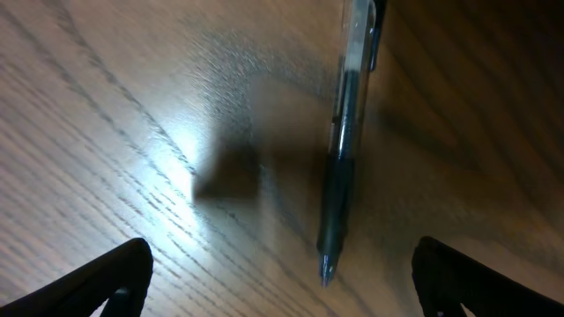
Judging by eye, the dark pen at <345, 167> is 11.2cm from the camera.
In camera coordinates, the spot at pixel <179, 33> has a depth of 10.5cm.
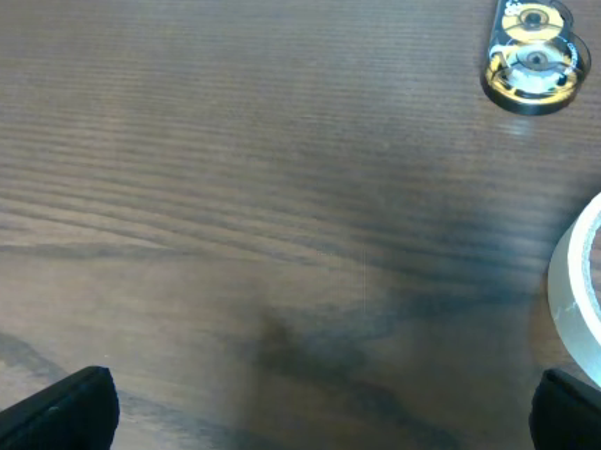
Judging by eye, the spot at pixel <357, 131> is 22.4cm from the camera.
In camera coordinates, the spot at pixel <529, 330> has a depth of 16.8cm.
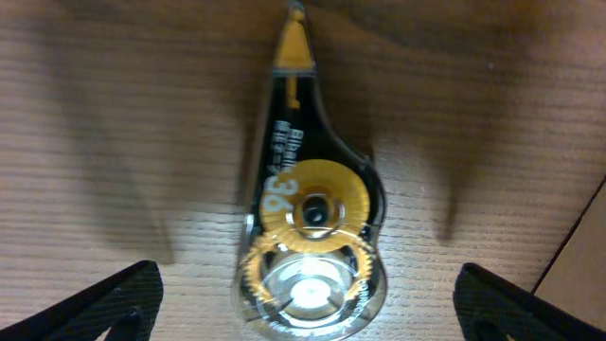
Judging by eye, the spot at pixel <553, 215> is 10.2cm from the camera.
In camera coordinates, the black-and-yellow correction tape dispenser at <308, 218> has a depth of 8.0cm.
